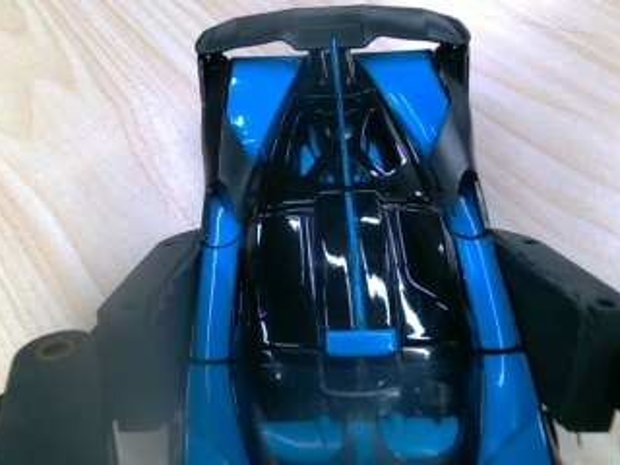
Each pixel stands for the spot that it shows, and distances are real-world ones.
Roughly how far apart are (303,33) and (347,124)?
0.023 meters

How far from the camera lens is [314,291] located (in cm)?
7.6

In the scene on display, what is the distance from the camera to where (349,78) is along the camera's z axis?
0.090 meters

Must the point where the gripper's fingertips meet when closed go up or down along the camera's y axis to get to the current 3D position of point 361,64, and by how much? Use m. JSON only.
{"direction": "up", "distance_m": 0.042}

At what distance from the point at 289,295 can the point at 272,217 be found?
1.5 cm

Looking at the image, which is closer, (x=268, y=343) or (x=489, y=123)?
(x=268, y=343)

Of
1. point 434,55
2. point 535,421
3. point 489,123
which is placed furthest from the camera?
point 489,123

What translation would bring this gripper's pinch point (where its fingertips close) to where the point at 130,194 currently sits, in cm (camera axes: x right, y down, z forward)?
(-6.0, -1.8, 1.1)

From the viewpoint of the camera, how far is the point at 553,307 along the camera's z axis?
0.225 ft

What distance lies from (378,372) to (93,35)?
0.160 m

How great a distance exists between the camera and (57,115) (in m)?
0.138

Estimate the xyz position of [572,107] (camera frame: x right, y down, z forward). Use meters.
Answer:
(0.087, -0.041, 0.139)

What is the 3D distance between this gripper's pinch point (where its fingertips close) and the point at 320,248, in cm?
3.5

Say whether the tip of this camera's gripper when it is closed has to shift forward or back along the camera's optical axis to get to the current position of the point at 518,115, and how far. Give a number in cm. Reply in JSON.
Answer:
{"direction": "forward", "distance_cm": 2.5}

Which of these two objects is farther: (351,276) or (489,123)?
(489,123)

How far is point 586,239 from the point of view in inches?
4.58

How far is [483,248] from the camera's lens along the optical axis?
0.265 ft

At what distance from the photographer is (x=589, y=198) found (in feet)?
0.402

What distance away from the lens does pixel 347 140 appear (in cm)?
8.6

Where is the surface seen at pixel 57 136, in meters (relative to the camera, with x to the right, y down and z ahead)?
(-0.081, -0.031, 0.134)

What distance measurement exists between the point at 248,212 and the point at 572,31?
0.490ft

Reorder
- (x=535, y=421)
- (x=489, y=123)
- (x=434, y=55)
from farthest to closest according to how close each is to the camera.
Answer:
(x=489, y=123) → (x=434, y=55) → (x=535, y=421)

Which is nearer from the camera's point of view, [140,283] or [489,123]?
[140,283]

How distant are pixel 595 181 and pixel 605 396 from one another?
3.27 inches

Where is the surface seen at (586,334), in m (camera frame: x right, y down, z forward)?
(0.041, 0.015, 0.063)

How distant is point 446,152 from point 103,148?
4.09 inches

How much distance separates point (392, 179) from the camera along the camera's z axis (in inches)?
3.29
